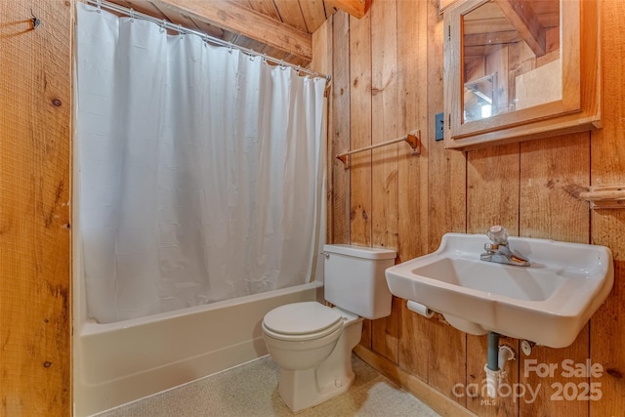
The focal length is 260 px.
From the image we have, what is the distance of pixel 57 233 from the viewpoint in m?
0.60

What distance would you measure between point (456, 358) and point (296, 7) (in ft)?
7.47

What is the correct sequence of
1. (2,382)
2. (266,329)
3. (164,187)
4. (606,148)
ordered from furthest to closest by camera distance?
(164,187) > (266,329) > (606,148) > (2,382)

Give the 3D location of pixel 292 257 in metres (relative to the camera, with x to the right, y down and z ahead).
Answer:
(-0.14, 0.35, 1.84)

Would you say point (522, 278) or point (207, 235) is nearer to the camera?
point (522, 278)

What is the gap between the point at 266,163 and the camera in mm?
1708

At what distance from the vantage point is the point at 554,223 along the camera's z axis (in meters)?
0.90

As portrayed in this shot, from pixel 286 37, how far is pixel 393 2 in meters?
0.83

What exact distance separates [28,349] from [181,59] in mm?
1453

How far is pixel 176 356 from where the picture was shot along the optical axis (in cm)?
139

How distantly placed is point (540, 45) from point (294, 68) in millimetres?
1371

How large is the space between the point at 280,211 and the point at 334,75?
3.50ft

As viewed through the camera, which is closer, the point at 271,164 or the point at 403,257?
the point at 403,257

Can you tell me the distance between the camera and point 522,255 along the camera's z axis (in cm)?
93

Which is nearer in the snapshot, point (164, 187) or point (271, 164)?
point (164, 187)

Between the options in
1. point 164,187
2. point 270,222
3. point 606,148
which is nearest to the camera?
point 606,148

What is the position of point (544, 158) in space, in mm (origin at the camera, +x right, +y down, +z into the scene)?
(820, -176, 917)

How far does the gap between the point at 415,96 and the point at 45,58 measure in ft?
4.47

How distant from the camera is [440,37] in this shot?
120cm

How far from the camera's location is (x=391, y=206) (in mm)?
1448

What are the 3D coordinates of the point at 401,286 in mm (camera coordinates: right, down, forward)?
(304, 266, 883)

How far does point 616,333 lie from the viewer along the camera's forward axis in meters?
0.78

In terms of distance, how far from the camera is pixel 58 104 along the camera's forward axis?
60cm
